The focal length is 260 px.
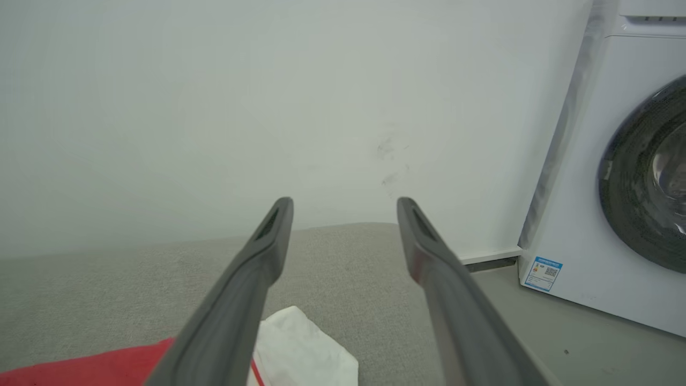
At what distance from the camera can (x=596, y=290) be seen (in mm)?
718

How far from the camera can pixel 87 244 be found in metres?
0.569

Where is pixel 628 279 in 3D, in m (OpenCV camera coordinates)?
(0.775, 0.243, 0.670)

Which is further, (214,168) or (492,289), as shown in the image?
(492,289)

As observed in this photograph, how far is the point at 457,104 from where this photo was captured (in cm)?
65.6

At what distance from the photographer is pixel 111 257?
1.282ft

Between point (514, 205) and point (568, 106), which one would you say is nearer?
point (568, 106)

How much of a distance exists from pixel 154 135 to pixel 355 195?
465 millimetres

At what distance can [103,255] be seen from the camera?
0.394 metres

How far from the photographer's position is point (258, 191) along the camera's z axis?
2.028ft

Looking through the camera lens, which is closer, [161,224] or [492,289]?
[161,224]

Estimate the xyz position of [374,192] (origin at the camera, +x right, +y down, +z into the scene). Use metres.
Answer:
(0.085, 0.005, 0.692)

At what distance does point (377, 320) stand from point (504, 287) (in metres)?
0.740

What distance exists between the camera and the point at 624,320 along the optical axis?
69.6cm

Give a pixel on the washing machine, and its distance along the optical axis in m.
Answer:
[578, 187], 0.678 m

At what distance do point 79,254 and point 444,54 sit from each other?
80.5 centimetres

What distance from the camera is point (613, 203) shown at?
642mm

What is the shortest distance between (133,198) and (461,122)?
798 mm

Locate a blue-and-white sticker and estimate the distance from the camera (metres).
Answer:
(542, 273), 0.785 metres
